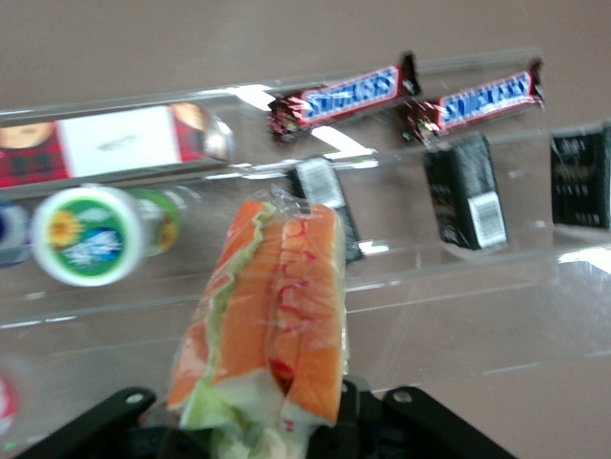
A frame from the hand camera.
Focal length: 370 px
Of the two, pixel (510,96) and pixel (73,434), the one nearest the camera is pixel (73,434).
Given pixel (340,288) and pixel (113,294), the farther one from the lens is pixel (113,294).
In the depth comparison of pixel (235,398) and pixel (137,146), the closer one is pixel (235,398).
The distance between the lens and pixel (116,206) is 196mm.
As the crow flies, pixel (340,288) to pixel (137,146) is 200mm.
